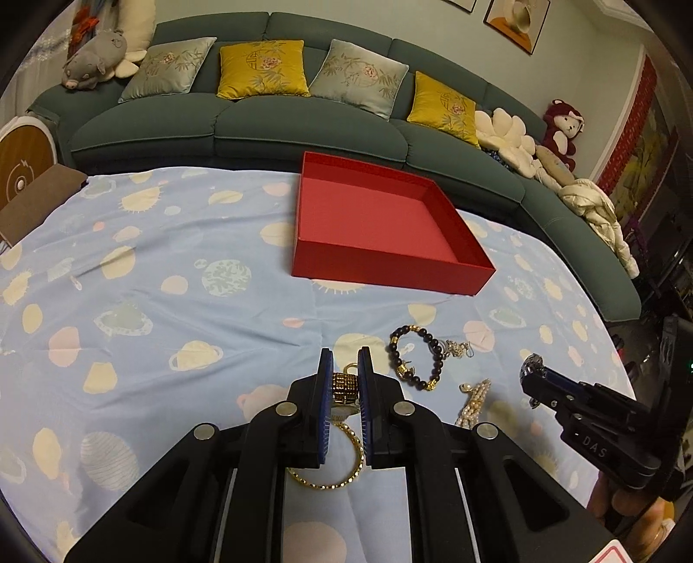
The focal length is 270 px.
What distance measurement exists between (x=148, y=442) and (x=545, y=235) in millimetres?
1349

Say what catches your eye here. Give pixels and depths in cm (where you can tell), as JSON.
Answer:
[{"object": "gold bangle", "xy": [333, 466]}, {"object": "green sofa", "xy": [259, 126], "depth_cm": 73.7}, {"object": "empty red box", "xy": [377, 225], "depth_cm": 37.6}, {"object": "blue patterned cloth", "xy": [151, 282], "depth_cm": 21.4}, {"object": "pearl strand", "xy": [474, 402]}, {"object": "gold watch", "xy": [345, 387], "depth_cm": 10.9}]

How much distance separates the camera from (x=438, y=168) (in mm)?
929

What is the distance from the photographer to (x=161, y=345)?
0.18m

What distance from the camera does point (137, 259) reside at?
223 mm

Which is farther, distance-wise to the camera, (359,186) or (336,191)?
(359,186)

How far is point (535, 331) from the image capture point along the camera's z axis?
32.1cm

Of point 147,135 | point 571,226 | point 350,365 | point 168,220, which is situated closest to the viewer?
point 350,365

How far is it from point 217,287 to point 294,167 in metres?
0.77

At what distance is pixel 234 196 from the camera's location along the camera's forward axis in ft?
1.11

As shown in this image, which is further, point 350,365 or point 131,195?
point 131,195

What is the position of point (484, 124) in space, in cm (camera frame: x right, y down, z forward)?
(80.0, -98.1, 120.3)

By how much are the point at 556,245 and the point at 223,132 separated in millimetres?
1359

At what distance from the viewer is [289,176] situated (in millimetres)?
414

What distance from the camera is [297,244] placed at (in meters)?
0.24

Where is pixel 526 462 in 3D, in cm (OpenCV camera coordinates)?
(4.4, 4.2, 4.5)

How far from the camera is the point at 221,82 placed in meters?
0.82

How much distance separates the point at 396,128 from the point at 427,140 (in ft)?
0.45
